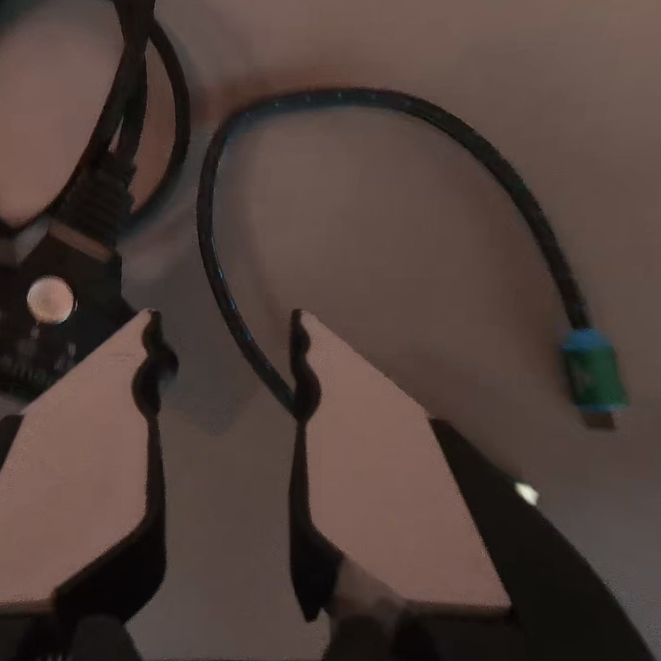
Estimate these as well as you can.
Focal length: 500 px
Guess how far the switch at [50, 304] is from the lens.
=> 5.9 in, roughly.
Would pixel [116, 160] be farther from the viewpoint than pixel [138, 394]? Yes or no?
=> yes
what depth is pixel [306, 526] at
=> Approximately 2.8 in.
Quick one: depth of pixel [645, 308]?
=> Looks like 9.7 in.
